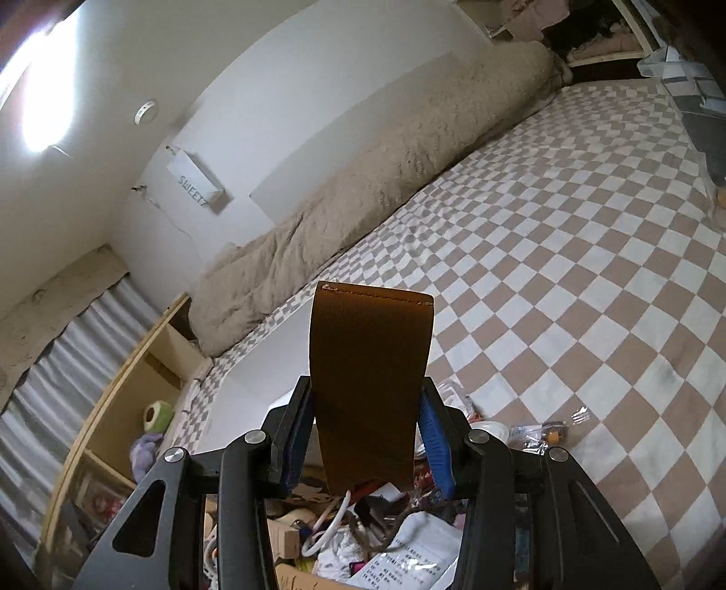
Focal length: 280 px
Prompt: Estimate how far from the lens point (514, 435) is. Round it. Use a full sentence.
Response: Along the camera's viewing axis, point (514, 435) is 18 centimetres out.

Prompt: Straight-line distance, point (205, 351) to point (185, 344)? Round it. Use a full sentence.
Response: Measured in 3D, the distance from point (205, 351) to point (185, 344) is 11 centimetres.

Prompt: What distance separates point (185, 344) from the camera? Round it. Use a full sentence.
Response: The z-distance from the camera to point (185, 344) is 106 centimetres.

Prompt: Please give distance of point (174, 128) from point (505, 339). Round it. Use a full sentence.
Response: The straight-line distance between point (174, 128) and point (505, 339) is 150 centimetres.

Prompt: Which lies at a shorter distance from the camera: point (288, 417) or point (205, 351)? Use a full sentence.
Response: When point (288, 417) and point (205, 351) are compared by distance to the camera, the closer is point (288, 417).

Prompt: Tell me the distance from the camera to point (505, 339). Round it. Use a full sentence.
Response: As far as I can tell, point (505, 339) is 27 centimetres from the camera.

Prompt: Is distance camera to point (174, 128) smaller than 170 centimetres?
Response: yes

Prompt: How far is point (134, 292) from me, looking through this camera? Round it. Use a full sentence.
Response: As far as I can tell, point (134, 292) is 120 centimetres from the camera.

